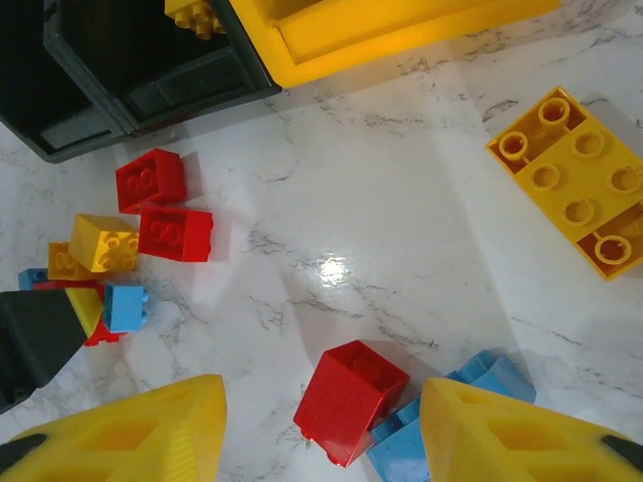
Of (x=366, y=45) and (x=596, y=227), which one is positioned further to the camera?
(x=366, y=45)

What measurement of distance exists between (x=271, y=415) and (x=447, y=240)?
0.140 meters

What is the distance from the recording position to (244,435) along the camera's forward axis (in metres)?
0.237

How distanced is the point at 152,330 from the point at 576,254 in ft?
0.878

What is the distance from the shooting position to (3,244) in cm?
43.8

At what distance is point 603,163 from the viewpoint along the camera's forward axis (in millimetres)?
130

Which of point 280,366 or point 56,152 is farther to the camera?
point 56,152

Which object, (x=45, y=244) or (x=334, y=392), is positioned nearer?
(x=334, y=392)

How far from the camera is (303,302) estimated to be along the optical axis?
217 mm

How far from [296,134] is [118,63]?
122 mm

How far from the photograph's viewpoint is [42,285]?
317 mm

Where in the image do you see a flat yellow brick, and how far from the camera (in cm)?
(573, 181), 13.4 cm

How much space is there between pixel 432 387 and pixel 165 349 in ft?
0.791

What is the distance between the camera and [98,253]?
0.276 metres

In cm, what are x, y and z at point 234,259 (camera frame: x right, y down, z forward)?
(-5.4, 1.0, 24.6)

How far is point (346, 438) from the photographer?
0.165m

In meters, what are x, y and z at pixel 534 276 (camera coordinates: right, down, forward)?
(0.086, 0.013, 0.157)

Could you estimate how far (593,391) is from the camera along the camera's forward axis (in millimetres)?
145

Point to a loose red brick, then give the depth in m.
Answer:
(350, 402), 0.164 m
